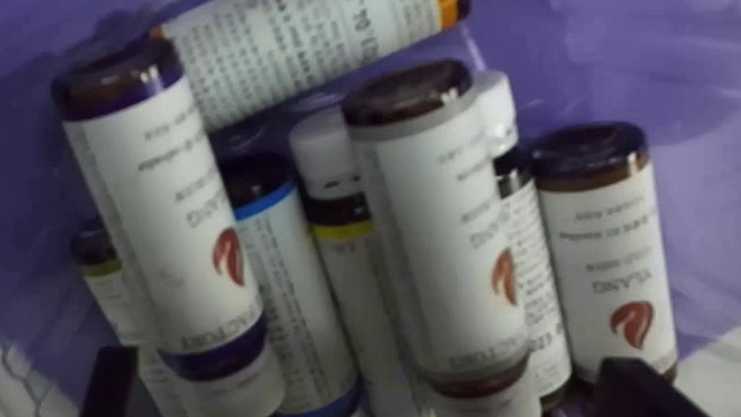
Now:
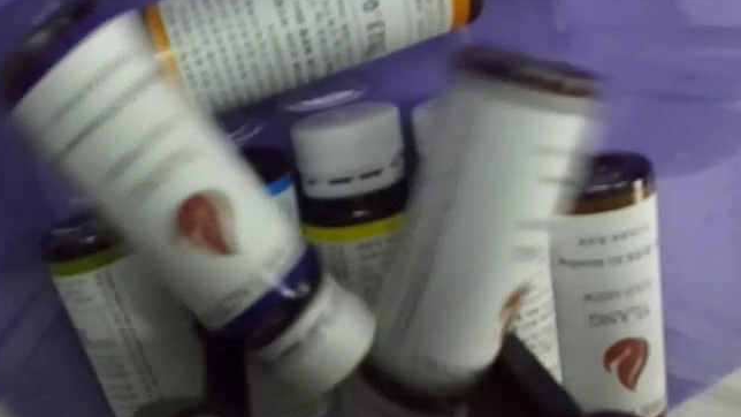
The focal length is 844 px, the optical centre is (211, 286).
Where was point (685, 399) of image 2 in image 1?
[692, 352]
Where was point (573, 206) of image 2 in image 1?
[569, 184]
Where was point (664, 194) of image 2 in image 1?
[660, 162]
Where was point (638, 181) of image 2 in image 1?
[631, 155]
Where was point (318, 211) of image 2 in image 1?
[321, 210]
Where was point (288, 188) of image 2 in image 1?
[290, 193]
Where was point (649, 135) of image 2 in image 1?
[644, 107]
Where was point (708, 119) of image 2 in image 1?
[701, 91]
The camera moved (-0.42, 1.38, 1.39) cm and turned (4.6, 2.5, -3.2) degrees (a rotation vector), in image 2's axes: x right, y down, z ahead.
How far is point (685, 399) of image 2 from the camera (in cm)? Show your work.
Match in image 1: (692, 352)
Lens distortion: small
With the camera's turn undone = (692, 352) rotated by (-4.6, -2.5, 3.2) degrees = (643, 444)
Disparity in y = 444 - 399 = 45 px
Pixels from centre = 444 - 286 = 158 px
Depth = (focal length × move down - pixels from centre × move ahead) / disparity = (844 × 1.38 - 158 × 1.39) / 45 = (1164.72 - 219.62) / 45 = 945.1 / 45 = 21.0 cm
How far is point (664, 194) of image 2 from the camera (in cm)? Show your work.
Match in image 1: (660, 162)
Lens distortion: small
With the camera's turn undone = (660, 162) rotated by (-4.6, -2.5, 3.2) degrees = (615, 256)
Disparity in y = 256 - 194 = 62 px
Pixels from centre = 256 - 286 = -30 px
Depth = (focal length × move down - pixels from centre × move ahead) / disparity = (844 × 1.38 - (-30) × 1.39) / 62 = (1164.72 - (-41.7)) / 62 = 1206.42 / 62 = 19.5 cm
